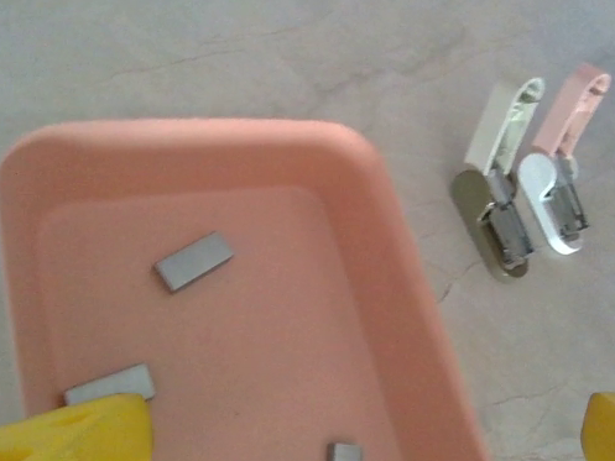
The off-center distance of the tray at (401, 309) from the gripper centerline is 1.5 centimeters to the right.
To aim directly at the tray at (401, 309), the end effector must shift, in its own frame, down.
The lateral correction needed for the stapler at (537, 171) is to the right.
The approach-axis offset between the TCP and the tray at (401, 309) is 9.5 centimeters.
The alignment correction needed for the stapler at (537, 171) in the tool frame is 10.8 centimeters to the right and 2.3 centimeters down.
